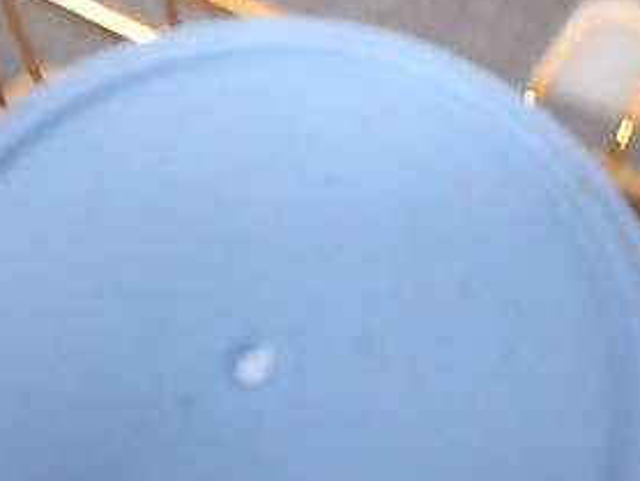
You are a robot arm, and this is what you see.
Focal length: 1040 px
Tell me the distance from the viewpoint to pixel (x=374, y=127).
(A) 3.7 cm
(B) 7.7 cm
(B) 7.7 cm

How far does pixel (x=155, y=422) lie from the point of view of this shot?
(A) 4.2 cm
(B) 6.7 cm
(B) 6.7 cm

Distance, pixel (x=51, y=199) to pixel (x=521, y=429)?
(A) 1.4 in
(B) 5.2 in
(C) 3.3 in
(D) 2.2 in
(A) 1.4 in

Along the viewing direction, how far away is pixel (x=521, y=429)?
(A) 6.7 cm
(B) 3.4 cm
(A) 6.7 cm

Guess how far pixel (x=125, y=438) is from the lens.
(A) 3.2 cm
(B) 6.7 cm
(B) 6.7 cm

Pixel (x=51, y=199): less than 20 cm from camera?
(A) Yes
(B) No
(A) Yes

